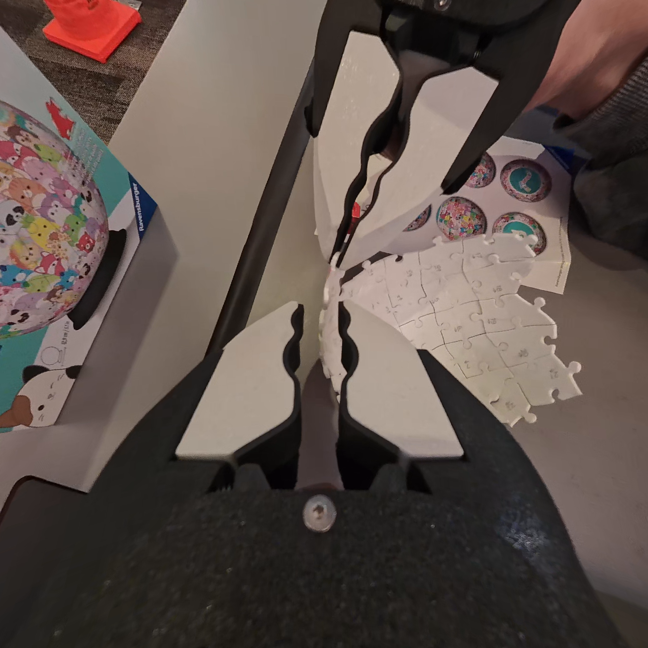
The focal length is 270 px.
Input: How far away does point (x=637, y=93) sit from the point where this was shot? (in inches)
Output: 6.3 inches.
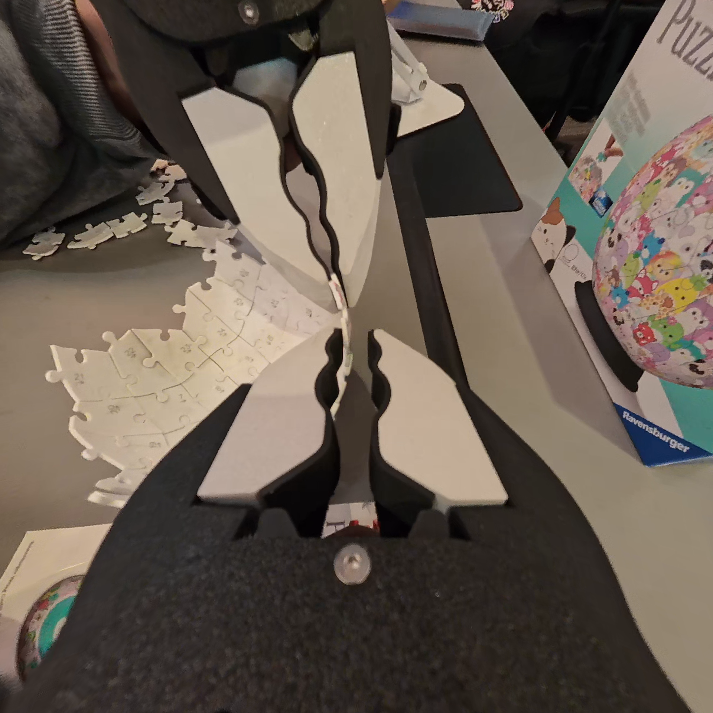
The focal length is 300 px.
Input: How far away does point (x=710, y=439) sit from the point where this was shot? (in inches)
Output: 5.5 inches.
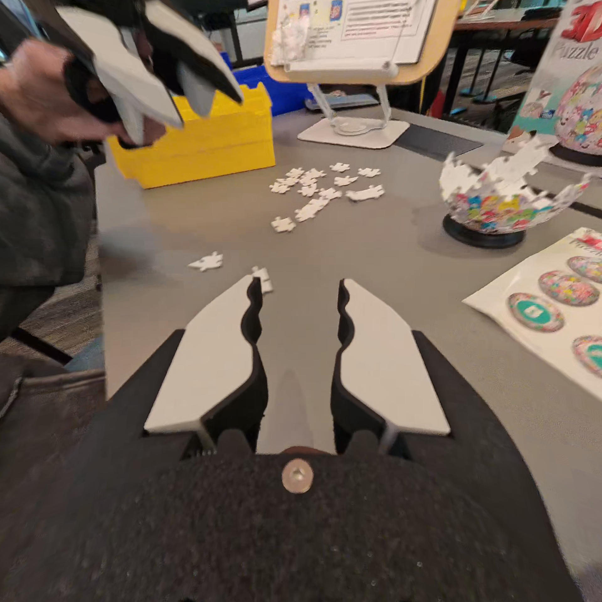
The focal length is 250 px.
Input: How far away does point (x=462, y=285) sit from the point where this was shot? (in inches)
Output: 10.6 inches.
